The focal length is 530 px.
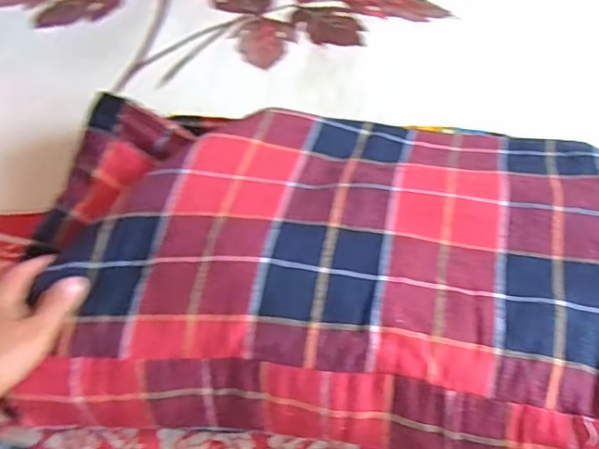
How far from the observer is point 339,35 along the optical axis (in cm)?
85.7

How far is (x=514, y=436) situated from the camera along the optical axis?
387 millimetres

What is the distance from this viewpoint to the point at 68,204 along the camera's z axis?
1.992 feet

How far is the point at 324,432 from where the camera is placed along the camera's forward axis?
435 millimetres

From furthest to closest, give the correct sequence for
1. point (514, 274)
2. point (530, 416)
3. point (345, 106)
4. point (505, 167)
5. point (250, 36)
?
1. point (250, 36)
2. point (345, 106)
3. point (505, 167)
4. point (514, 274)
5. point (530, 416)

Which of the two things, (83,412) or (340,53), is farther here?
(340,53)

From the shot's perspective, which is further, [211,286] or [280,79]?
[280,79]

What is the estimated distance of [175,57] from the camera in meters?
0.836

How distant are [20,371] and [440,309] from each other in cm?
33.0

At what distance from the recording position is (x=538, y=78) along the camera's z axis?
782 millimetres

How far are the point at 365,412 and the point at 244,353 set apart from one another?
0.355 feet

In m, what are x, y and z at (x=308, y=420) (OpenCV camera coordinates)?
(0.010, 0.163, 0.434)

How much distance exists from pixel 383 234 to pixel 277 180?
123 mm

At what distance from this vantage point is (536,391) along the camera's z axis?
0.390 meters

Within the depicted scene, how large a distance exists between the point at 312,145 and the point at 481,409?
316 millimetres

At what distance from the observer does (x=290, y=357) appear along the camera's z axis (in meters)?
0.424

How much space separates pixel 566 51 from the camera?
0.807 metres

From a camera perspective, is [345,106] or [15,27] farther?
[15,27]

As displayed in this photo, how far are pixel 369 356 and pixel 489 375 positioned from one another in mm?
97

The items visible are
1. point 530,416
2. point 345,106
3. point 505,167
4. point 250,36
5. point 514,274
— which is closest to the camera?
point 530,416

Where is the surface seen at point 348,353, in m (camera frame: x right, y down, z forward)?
(0.042, 0.104, 0.417)

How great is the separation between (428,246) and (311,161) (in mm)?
158

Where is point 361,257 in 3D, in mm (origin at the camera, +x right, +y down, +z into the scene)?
(58, 30, 466)
